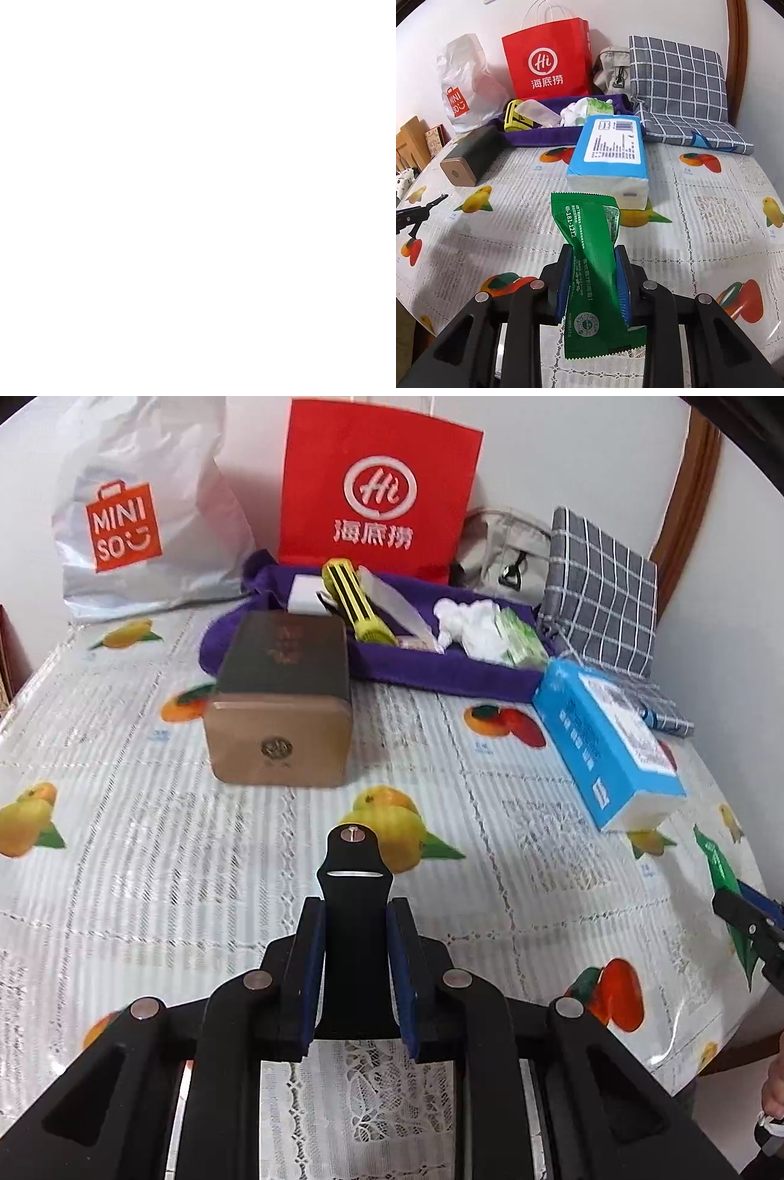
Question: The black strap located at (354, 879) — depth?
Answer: It's roughly 129 mm from the lens.

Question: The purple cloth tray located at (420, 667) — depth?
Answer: It's roughly 301 mm from the lens.

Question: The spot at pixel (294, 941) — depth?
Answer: It's roughly 89 mm from the lens.

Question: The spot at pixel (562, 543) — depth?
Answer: It's roughly 370 mm from the lens.

